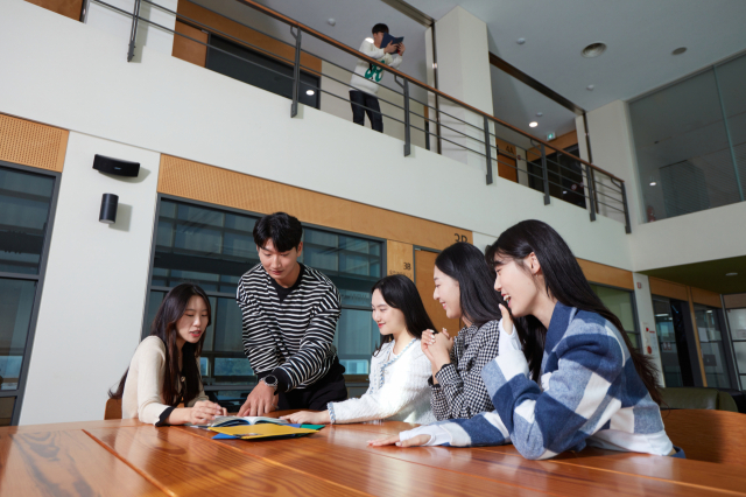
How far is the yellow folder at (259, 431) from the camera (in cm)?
114.2
